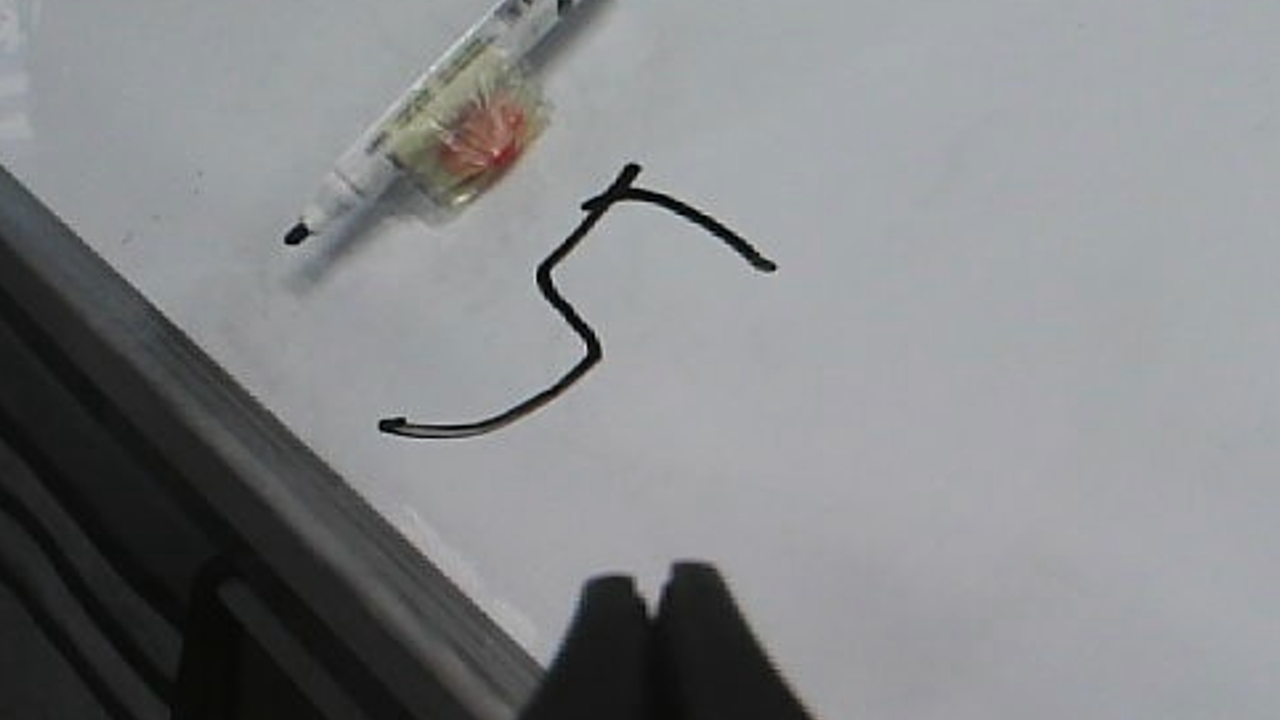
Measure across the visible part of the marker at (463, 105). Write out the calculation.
Real span ≈ 3.8 cm
Endpoints: (428, 69), (515, 159)
Span in pixels = √((515 - 428)² + (159 - 69)²) = 125 px
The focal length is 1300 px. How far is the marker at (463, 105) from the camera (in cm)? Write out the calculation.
Depth = focal length × real span / span in pixels = 1300 × 3.8 / 125 = 39.5 cm
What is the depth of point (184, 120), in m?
0.46
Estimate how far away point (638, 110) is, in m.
0.38
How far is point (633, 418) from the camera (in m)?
0.34
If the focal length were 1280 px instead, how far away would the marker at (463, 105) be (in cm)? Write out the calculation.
Depth = focal length × real span / span in pixels = 1280 × 3.8 / 125 = 38.9 cm
